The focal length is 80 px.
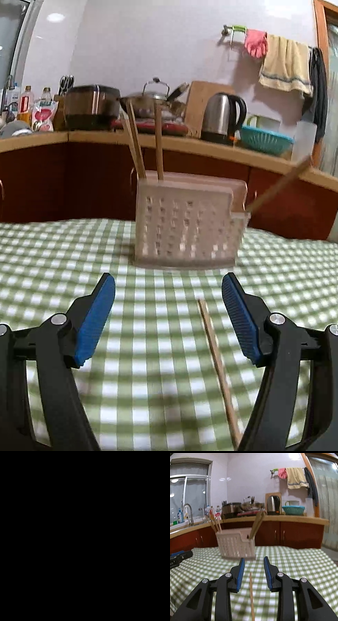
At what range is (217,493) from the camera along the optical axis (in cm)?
136.6

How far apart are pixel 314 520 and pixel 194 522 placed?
5.169 ft

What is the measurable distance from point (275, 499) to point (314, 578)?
0.780 meters

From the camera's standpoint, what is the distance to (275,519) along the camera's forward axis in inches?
23.61

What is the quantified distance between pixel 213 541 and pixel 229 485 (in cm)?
137.0

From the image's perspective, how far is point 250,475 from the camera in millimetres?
1145

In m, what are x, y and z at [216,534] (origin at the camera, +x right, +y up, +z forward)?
(-0.178, 0.013, 0.347)

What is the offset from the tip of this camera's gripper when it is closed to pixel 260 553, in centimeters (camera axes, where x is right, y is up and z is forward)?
(3.6, -4.7, 30.6)

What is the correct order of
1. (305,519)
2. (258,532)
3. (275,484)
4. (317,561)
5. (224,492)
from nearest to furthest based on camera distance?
(317,561)
(305,519)
(258,532)
(275,484)
(224,492)

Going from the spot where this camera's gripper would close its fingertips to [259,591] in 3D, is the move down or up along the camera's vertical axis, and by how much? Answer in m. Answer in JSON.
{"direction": "down", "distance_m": 0.118}

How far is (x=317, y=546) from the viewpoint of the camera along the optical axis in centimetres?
47.6

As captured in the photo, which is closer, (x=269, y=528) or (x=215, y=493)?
(x=269, y=528)

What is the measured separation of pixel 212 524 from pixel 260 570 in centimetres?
29.8

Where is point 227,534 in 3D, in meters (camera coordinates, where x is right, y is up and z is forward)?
(-0.116, 0.012, 0.332)

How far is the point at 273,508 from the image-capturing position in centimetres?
78.7

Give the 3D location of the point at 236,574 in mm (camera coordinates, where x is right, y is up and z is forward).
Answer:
(-19, -40, 78)

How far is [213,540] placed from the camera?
0.872 metres

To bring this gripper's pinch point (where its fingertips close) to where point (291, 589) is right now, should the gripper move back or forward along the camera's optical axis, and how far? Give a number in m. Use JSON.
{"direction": "back", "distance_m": 0.074}

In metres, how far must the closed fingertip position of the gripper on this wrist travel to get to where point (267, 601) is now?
0.135

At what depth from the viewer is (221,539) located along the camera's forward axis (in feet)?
1.149

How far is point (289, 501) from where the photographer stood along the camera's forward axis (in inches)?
32.16

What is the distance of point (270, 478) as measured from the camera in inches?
39.11

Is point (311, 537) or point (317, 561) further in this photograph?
point (311, 537)

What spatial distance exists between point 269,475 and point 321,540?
118.7cm

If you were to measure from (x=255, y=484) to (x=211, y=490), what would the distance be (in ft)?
2.944

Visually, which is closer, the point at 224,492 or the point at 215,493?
the point at 215,493

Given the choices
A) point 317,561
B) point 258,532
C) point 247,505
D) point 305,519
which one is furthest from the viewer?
point 247,505
